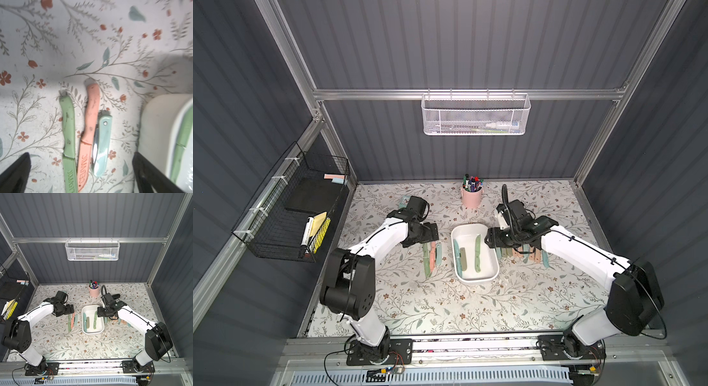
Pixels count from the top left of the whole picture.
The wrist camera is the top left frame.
Prompt: If I drew a straight line from the green knife near [68, 133] to the folded light-blue knife near [102, 145], how long would it be? In centimeters, please. Return JSON.
Response: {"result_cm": 5.8}

Prompt: I need to know which is nearer the camera, the green knife near [68, 133] or the folded light-blue knife near [102, 145]. Return JSON.
Response: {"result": "green knife"}

Prompt: Between the pink knife near [89, 130] and pixel [131, 154], what's closest to the camera? Return JSON.
Response: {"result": "pink knife near [89, 130]"}

Prompt: I'd like the distance from the camera to pixel [188, 54]. In centimeters, please. Return JSON.
Response: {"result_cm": 21.5}

